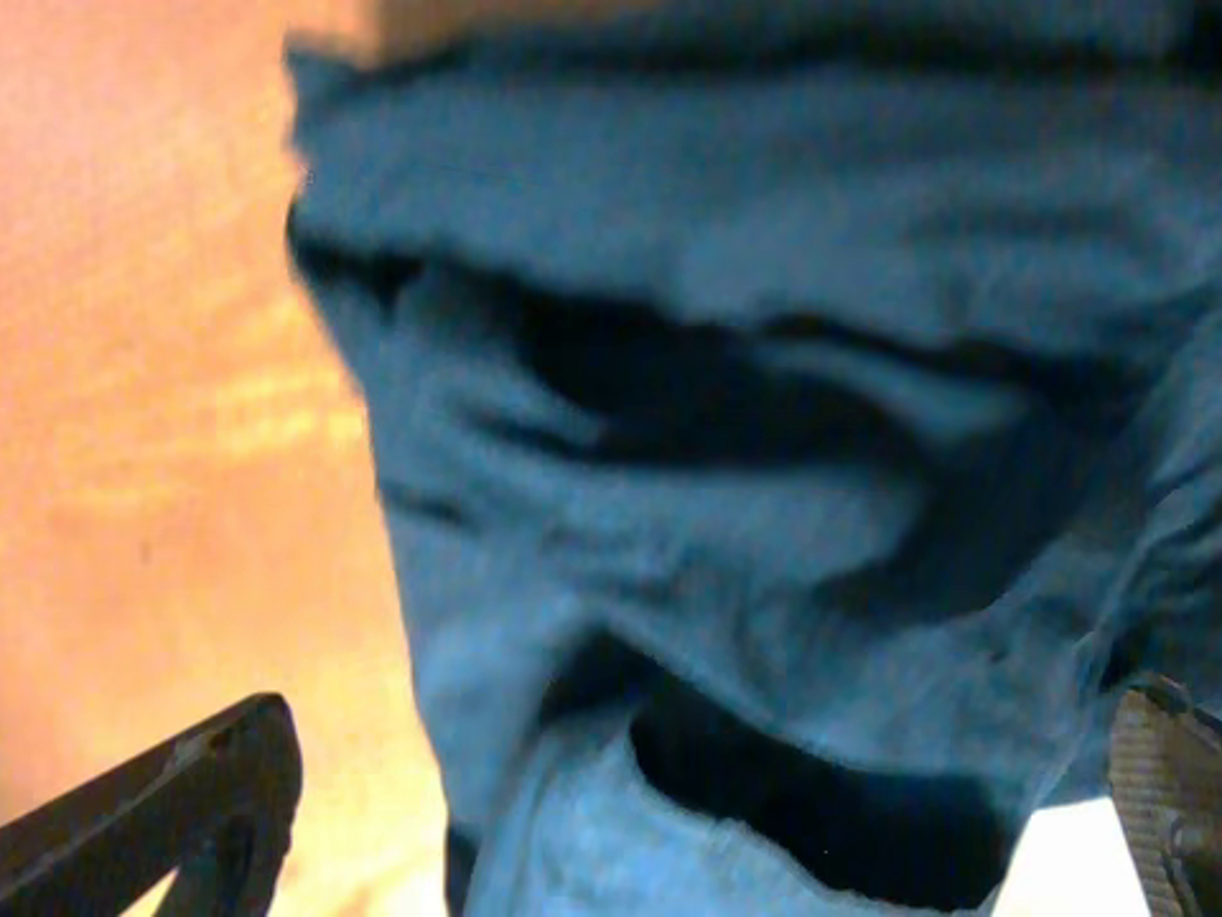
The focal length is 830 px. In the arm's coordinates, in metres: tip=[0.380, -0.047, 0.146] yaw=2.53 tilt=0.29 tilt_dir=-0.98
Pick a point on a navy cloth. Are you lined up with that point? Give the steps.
Navy cloth: at (905, 327)
Going straight down, the gripper lands at: (815, 480)
Offset right in the picture ≈ 0.016 m
Offset up in the picture ≈ 0.031 m
Picture right, in the arm's axes = (cos(yaw), sin(yaw)) = (cos(2.53), sin(2.53)) = (-0.819, 0.574)
Picture up, in the arm's axes = (-sin(yaw), cos(yaw)) = (-0.574, -0.819)
Move = offset right * picture right + offset up * picture up = 0.016 * (-0.819, 0.574) + 0.031 * (-0.574, -0.819) = (-0.031, -0.016) m
Target = tip + move = (0.380, -0.047) + (-0.031, -0.016) = (0.349, -0.063) m
Distance to move = sqrt((-0.031)^2 + (-0.016)^2) = 0.035 m
Lined up (within 0.02 m)? 0.035 >= 0.02, so no
